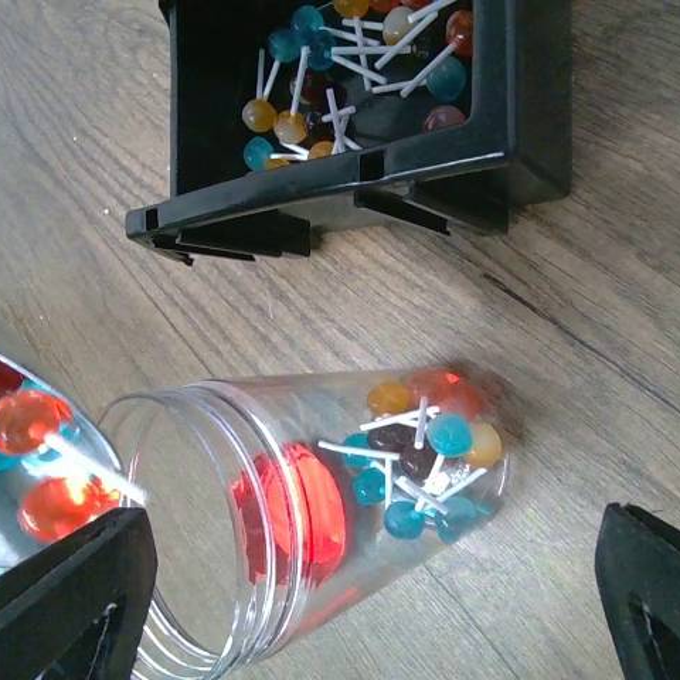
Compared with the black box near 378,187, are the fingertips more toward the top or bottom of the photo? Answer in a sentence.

The fingertips are closer to the bottom edge than the black box near 378,187.

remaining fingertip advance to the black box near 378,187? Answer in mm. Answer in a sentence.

Ignoring sideways offset, the black box near 378,187 is ahead of the fingertips along the tool axis by 64 millimeters.

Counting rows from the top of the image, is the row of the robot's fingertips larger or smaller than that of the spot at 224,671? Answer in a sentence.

The row number is smaller for the robot's fingertips.

